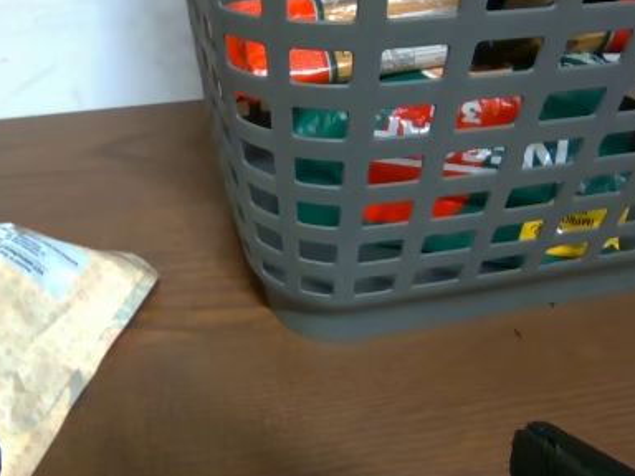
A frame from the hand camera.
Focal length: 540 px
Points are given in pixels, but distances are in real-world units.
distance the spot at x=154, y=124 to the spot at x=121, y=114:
1.8 inches
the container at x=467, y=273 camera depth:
11.4 inches
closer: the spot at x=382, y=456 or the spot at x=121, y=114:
The spot at x=382, y=456
